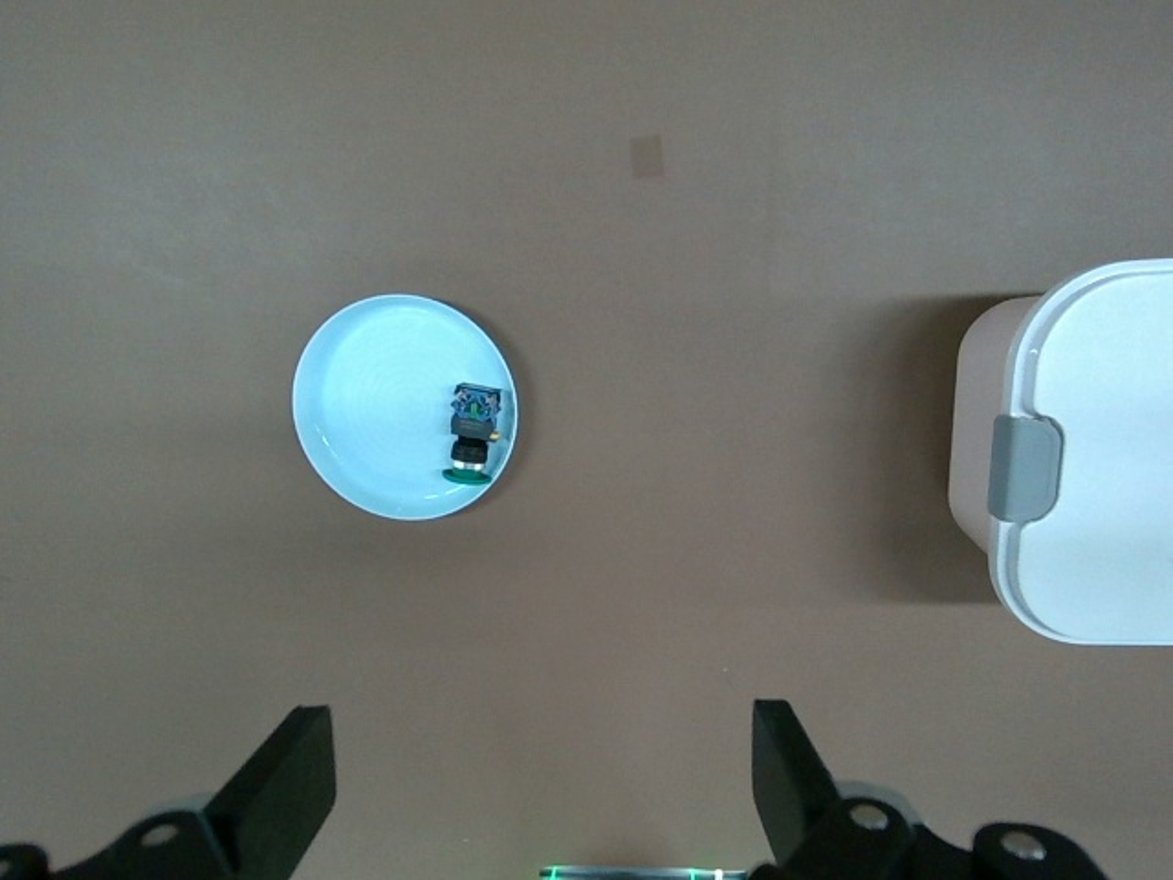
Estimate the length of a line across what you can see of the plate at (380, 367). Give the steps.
Actual size ~ 18.4 cm
Opposite edges: (328, 484), (482, 330)
Apparent size = sqrt((482 - 328)**2 + (484 - 330)**2) = 218 px
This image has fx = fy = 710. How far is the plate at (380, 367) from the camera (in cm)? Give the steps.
Depth = focal length * actual size / apparent size = 710 * 18.4 / 218 = 59.9 cm
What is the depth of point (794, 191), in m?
0.538
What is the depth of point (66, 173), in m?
0.566
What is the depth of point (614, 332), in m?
0.568
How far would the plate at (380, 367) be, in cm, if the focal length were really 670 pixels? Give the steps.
Depth = focal length * actual size / apparent size = 670 * 18.4 / 218 = 56.6 cm
